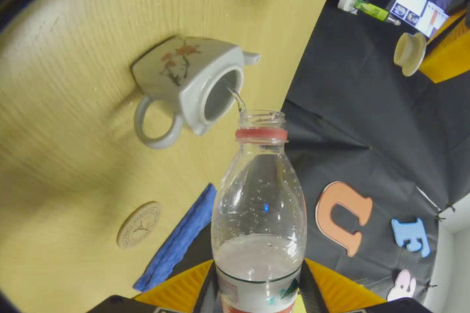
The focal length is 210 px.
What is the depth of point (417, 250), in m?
0.864
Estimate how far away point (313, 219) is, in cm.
73.6
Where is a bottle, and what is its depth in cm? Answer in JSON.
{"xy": [259, 213], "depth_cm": 10.8}
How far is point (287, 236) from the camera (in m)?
0.109
